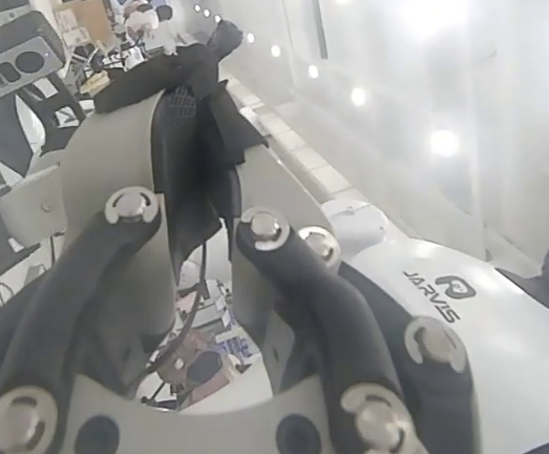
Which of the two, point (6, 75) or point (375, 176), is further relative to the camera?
point (375, 176)

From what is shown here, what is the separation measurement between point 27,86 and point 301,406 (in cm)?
33.0

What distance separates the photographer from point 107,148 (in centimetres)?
11.0

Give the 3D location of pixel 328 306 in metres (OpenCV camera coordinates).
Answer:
(0.008, 0.011, 0.083)

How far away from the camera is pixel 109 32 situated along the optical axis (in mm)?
2228

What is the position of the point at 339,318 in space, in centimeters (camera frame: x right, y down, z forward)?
(0.9, 1.3, 8.2)

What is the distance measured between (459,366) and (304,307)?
0.024 m

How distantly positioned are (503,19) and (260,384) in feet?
15.512

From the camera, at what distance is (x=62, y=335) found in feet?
0.240

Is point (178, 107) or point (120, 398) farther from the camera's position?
point (178, 107)

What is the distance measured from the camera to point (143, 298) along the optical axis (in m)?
0.097

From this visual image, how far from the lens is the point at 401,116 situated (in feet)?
19.151

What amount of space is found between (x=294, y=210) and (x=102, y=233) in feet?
0.134

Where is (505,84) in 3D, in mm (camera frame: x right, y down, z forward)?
(2143, -1390, 4539)

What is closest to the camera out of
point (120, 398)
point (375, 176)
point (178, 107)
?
point (120, 398)

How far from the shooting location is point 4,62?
264 millimetres

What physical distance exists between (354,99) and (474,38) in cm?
202.4

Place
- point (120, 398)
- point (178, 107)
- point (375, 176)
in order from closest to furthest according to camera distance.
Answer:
point (120, 398)
point (178, 107)
point (375, 176)

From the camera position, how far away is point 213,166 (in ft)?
0.396

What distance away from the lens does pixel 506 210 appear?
524.2 centimetres

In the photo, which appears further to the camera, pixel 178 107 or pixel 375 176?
pixel 375 176

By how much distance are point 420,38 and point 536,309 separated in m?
5.245

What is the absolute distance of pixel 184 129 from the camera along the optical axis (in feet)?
0.400
